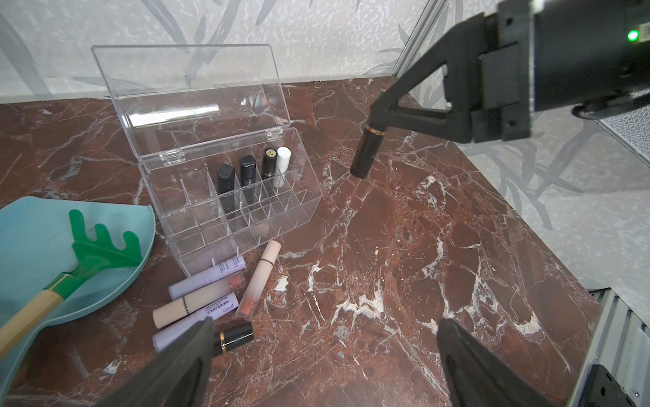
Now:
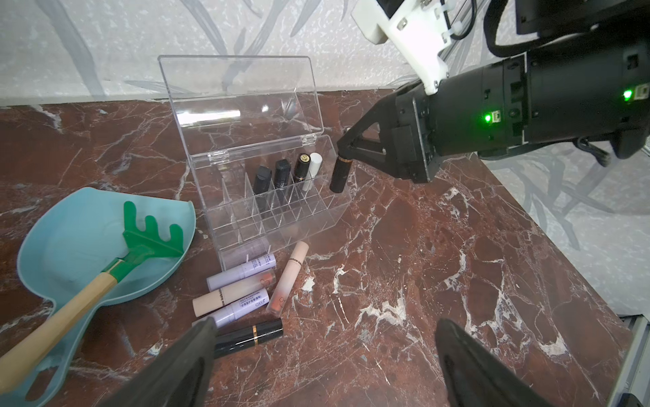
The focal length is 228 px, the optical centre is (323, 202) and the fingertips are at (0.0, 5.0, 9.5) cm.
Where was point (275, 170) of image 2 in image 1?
[240, 167]
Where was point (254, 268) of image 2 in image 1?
[221, 272]
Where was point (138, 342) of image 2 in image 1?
[92, 361]
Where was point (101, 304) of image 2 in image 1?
[44, 325]
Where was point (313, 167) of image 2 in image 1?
[281, 162]
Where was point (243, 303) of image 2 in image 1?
[209, 310]
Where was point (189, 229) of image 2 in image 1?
[148, 235]
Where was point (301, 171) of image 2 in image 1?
[268, 167]
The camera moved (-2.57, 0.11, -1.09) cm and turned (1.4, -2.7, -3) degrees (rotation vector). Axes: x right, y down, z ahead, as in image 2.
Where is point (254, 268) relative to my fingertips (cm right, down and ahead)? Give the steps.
In image 1: (221, 272)
Lens distortion: small
With the camera's turn undone = (221, 272) rotated by (-1.4, 2.7, 3) degrees = (229, 272)
Shift in x = 229 - 254 = -25 px
Pixels from centre = 229 - 323 = -94 px
Depth = (focal length * move right - pixels from centre * move ahead) / shift = (228 * (-2.57) - (-94) * (-1.09)) / (-25) = (-585.96 - 102.46) / (-25) = -688.42 / (-25) = 27.5 cm
Right of the camera ~ -8.4 cm
Down from the camera ~ 7.4 cm
From the fingertips = (right, down, depth) - fingertips = (-8.4, 7.4, 27.5) - (0.0, 5.0, 9.5) = (-8.4, 2.4, 18.0) cm
Between the fingers? no
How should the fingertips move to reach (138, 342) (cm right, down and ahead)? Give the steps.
In image 1: (92, 361)
Lens distortion: small
With the camera's turn undone = (92, 361) rotated by (-1.4, 2.7, 3) degrees = (102, 350)
Shift in x = 102 - 138 = -36 px
Pixels from centre = 102 - 323 = -221 px
Depth = (focal length * move right - pixels from centre * move ahead) / shift = (228 * (-2.57) - (-221) * (-1.09)) / (-36) = (-585.96 - 240.89) / (-36) = -826.85 / (-36) = 23.0 cm
Right of the camera ~ -18.8 cm
Down from the camera ~ 13.2 cm
From the fingertips = (right, down, depth) - fingertips = (-18.8, 13.2, 23.0) - (0.0, 5.0, 9.5) = (-18.8, 8.2, 13.5) cm
Between the fingers? no
